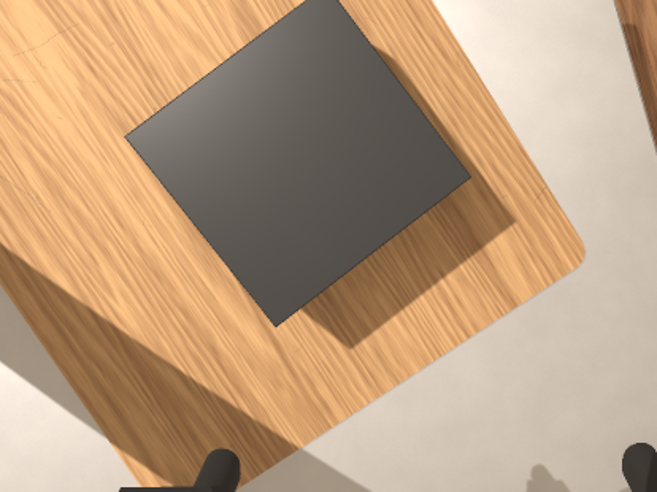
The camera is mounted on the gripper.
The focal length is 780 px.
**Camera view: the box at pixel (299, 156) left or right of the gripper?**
Left

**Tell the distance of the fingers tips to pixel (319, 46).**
24.3 cm

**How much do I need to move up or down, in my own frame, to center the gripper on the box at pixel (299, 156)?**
Up by 3.9 cm

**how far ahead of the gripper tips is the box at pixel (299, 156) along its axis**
21.1 cm

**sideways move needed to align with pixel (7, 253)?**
Left by 23.5 cm

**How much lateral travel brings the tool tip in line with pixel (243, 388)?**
Left by 10.2 cm

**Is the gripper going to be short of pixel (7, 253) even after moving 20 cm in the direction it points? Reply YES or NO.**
YES

